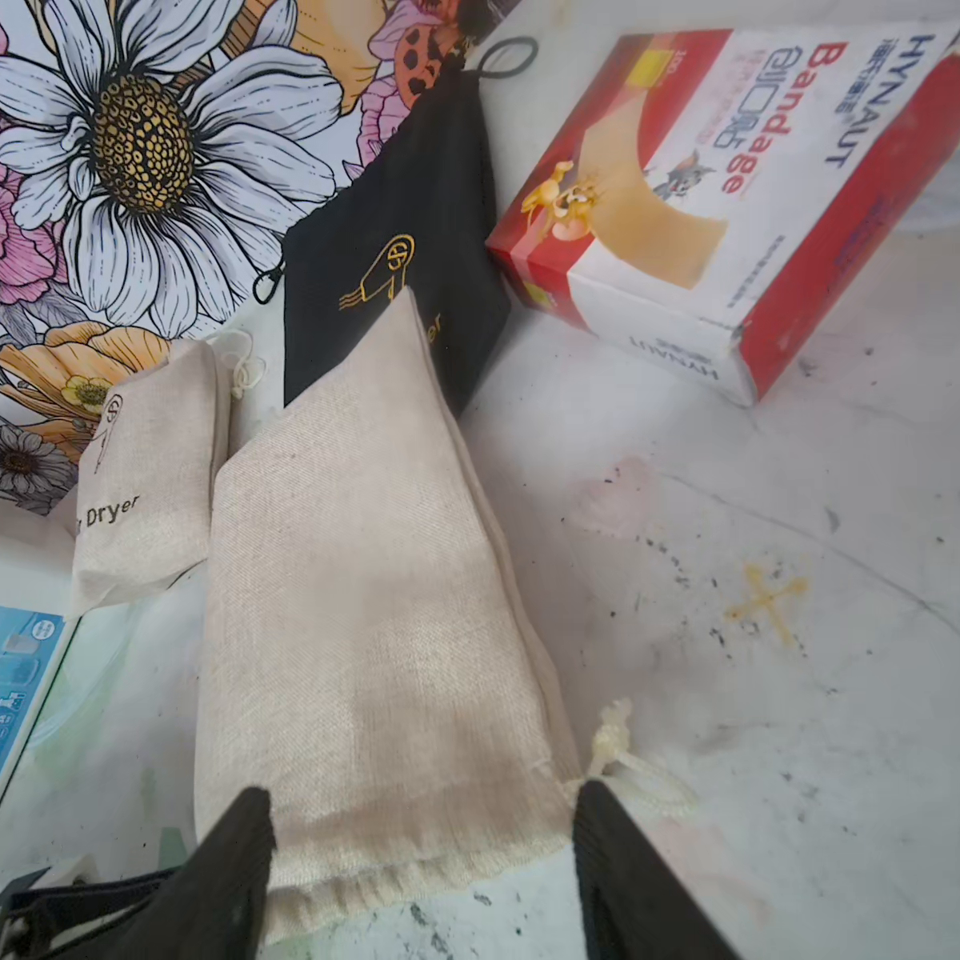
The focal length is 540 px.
can u tell if the beige pouch at (379, 682) is left or right of gripper
Left
From the fingertips, how far forward (along the gripper axis) is the beige pouch at (379, 682) (cm)?
8.8 cm
